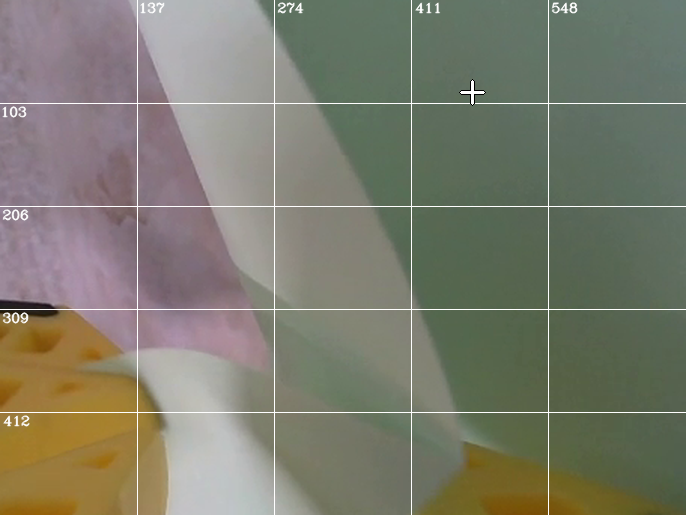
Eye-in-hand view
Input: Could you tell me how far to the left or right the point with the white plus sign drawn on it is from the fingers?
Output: Just about 1.1 inches right.
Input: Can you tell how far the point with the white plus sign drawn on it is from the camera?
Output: Estimated at 3.3 inches.
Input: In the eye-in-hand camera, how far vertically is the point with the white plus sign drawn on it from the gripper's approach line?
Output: You need 2.1 inches up.
